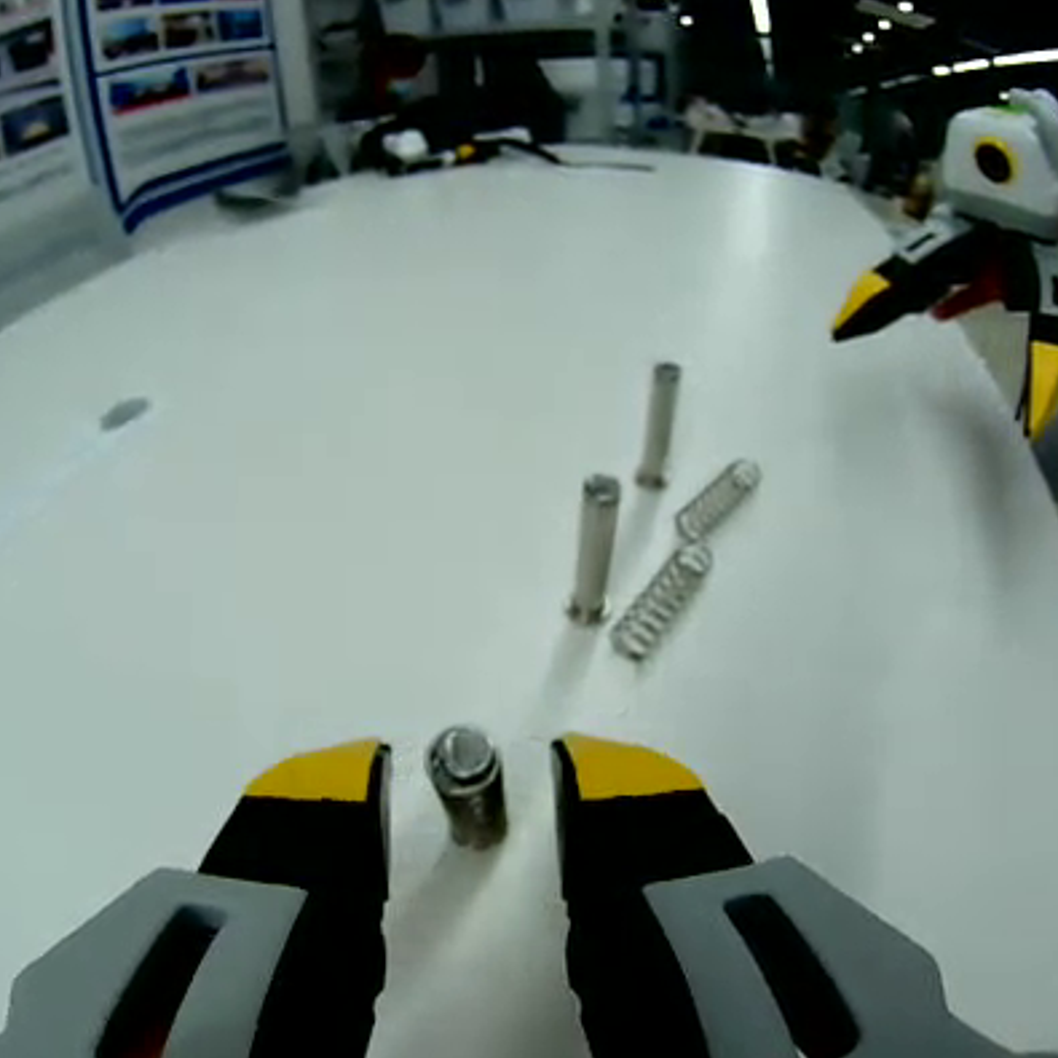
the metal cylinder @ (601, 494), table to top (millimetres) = 57
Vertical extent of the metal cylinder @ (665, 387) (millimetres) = 56
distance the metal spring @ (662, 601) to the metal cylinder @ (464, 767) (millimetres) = 115
